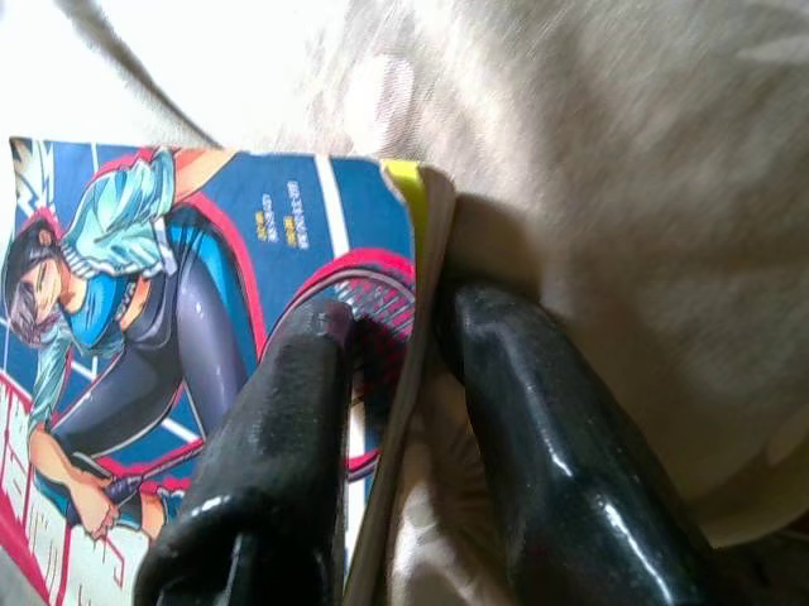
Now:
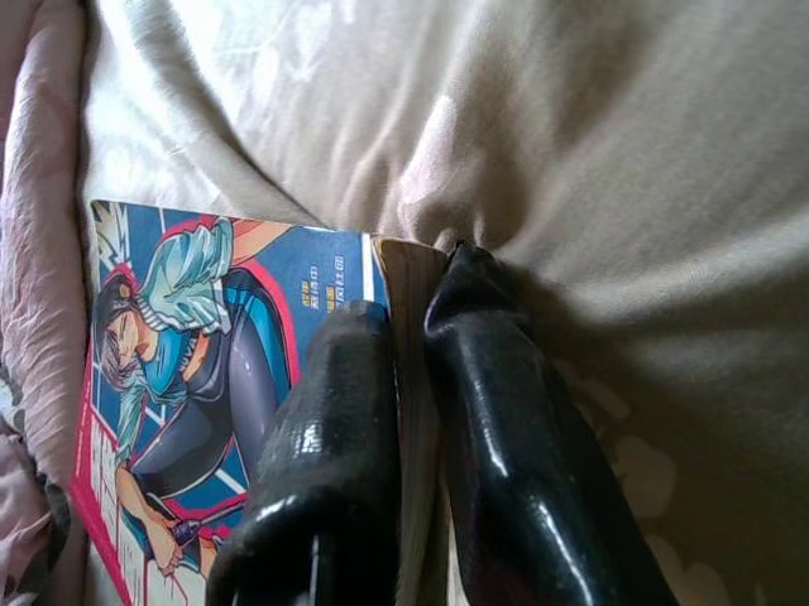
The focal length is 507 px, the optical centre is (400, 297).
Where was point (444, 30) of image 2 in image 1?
out of view
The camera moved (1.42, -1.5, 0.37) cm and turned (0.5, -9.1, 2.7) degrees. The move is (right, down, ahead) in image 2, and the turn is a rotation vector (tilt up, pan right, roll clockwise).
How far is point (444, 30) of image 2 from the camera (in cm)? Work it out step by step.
In image 1: out of view, so can't triangulate
Depth by eye ≈ 10.0 cm
